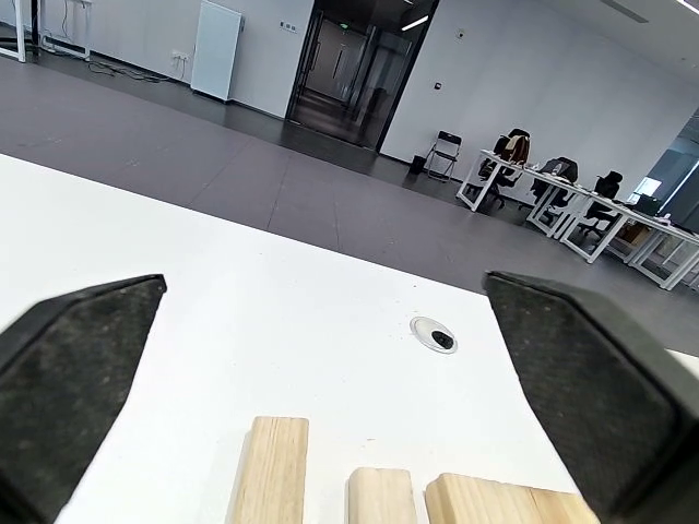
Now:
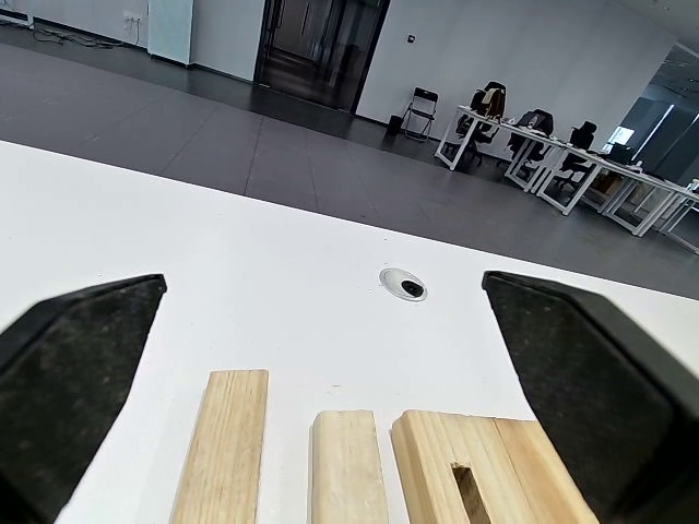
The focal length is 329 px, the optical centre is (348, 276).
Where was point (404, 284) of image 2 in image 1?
[434, 334]
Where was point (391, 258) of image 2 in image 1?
[420, 306]
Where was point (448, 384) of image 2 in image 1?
[480, 445]
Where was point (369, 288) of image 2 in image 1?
[399, 337]
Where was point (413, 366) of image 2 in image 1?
[444, 422]
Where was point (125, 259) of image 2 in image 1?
[176, 295]
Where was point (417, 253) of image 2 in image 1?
[445, 301]
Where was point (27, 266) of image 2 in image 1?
hidden
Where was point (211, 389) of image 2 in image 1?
[256, 435]
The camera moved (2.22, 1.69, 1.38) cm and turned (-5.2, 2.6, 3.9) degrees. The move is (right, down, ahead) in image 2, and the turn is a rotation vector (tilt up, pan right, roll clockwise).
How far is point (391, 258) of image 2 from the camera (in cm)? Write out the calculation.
Same point in image 1: (420, 306)
Lens distortion: small
Corrected for the turn = (420, 306) rotated by (5.2, -2.6, -3.9) degrees = (405, 272)
Parallax in x = 405 − 391 = 14 px
Pixels from centre = 405 − 348 = 57 px
Depth = (focal length × move right − pixels from centre × move ahead) ÷ parallax = (329 × 2.22 − 57 × 1.38) ÷ 14 = (730.38 − 78.66) ÷ 14 = 651.72 ÷ 14 = 46.6 cm
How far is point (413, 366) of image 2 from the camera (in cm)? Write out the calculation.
Same point in image 1: (444, 422)
Lens distortion: small
Corrected for the turn = (444, 422) rotated by (5.2, -2.6, -3.9) degrees = (433, 380)
Parallax in x = 433 − 413 = 20 px
Pixels from centre = 433 − 348 = 85 px
Depth = (focal length × move right − pixels from centre × move ahead) ÷ parallax = (329 × 2.22 − 85 × 1.38) ÷ 20 = (730.38 − 117.3) ÷ 20 = 613.08 ÷ 20 = 30.7 cm
